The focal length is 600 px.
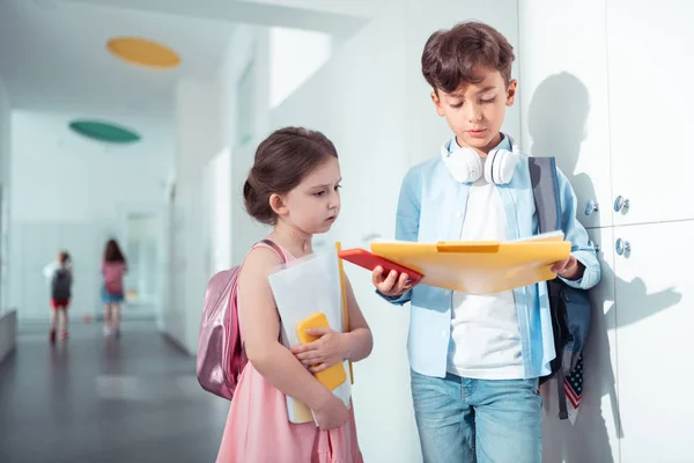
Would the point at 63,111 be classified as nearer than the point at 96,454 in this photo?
No

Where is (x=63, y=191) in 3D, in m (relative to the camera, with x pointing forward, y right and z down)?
(12.04, -5.69, -0.80)

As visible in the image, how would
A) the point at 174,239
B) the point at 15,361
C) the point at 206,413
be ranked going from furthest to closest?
the point at 174,239 > the point at 15,361 > the point at 206,413

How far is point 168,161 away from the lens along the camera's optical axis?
13016mm

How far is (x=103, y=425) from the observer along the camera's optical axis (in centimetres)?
375

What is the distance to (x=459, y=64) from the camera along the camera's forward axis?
1389mm

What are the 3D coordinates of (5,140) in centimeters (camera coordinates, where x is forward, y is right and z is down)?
(820, -467, -124)

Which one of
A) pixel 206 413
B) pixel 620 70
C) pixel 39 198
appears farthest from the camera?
pixel 39 198

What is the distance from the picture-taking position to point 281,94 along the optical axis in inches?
199

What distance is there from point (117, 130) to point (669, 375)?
11.3 metres

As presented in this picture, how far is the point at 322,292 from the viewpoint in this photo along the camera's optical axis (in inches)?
50.4

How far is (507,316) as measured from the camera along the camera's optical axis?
4.72 ft

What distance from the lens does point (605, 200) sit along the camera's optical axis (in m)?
1.54

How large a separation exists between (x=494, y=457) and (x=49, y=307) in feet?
39.5

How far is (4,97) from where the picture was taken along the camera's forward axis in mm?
8492

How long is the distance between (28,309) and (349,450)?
12.0m

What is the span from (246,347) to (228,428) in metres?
0.22

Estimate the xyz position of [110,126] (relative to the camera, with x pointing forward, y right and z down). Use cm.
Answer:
(1107, -436, -193)

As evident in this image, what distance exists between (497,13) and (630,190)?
3.72 feet

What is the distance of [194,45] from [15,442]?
5323mm

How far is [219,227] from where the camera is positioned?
5.86 m

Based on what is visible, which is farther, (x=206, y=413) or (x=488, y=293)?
(x=206, y=413)

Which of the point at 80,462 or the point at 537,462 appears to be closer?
the point at 537,462
